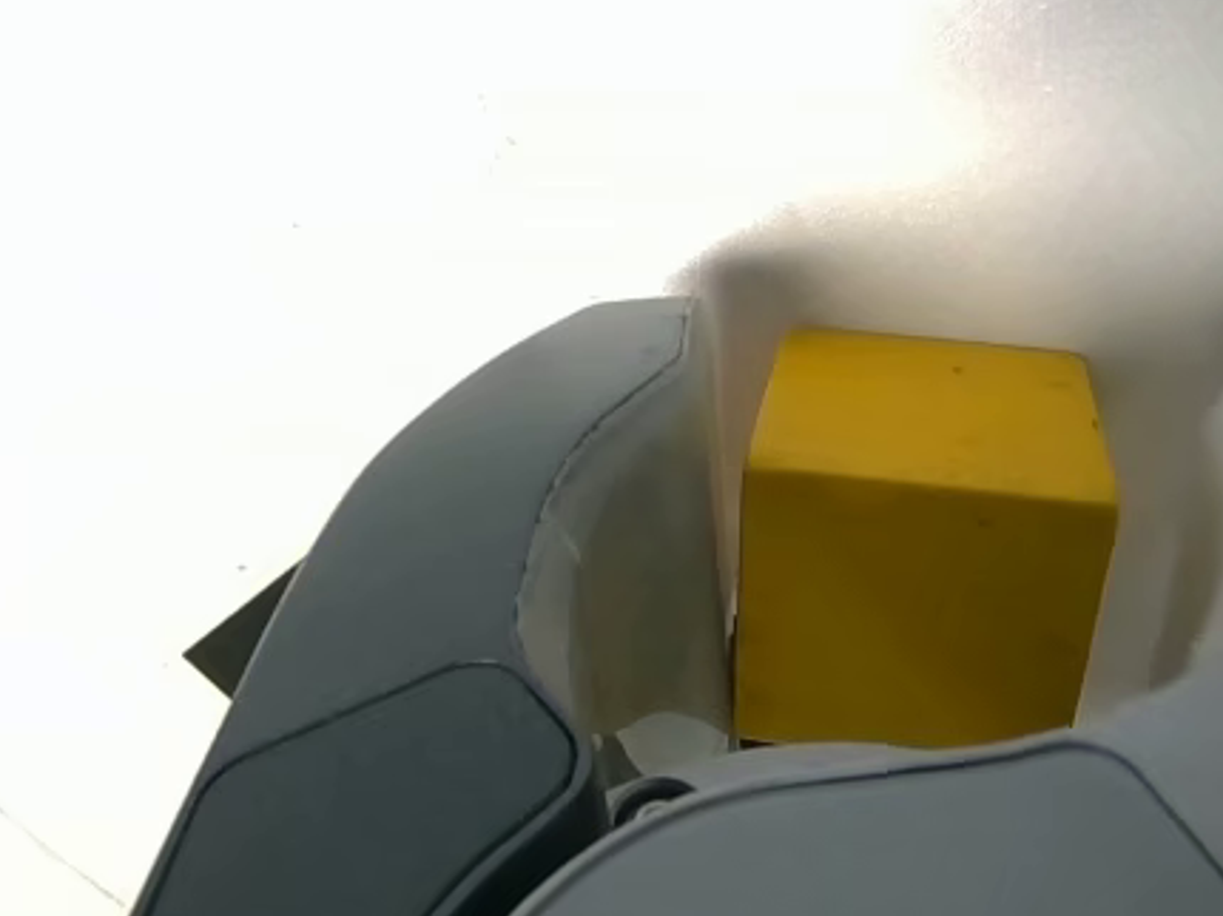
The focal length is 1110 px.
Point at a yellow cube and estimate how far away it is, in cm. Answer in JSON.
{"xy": [928, 482], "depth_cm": 11.6}
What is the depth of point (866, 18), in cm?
13.7
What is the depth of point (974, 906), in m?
0.054
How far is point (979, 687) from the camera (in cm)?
12.2
